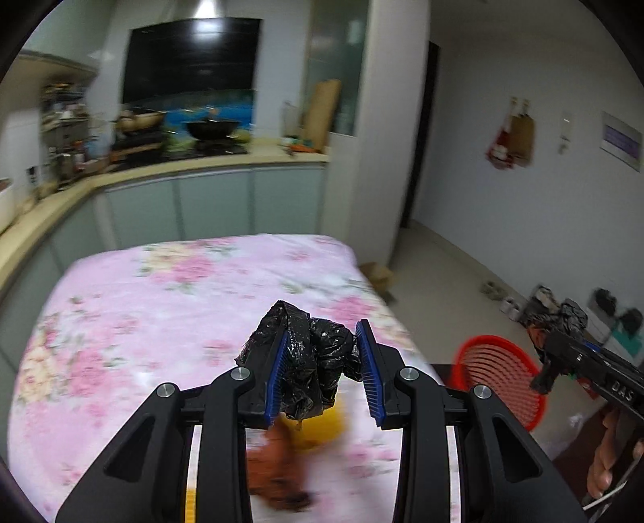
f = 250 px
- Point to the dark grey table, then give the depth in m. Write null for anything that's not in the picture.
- null
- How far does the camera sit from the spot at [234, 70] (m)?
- 1.048 m.
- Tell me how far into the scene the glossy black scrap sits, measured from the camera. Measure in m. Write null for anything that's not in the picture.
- 0.095 m.
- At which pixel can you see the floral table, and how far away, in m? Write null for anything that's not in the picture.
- [120, 322], 0.284 m
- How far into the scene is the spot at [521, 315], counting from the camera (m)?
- 1.338 m.
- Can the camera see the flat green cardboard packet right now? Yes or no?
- No.
